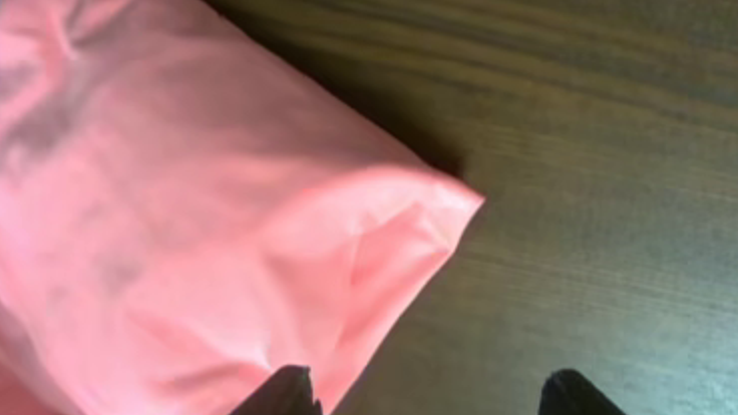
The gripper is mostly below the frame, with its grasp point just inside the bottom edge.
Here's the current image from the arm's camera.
| the pink fabric at pixel (179, 233) z distance from camera | 22.3 centimetres. |
| sideways alignment to the pink fabric at pixel (179, 233) | 8.5 centimetres to the left. |
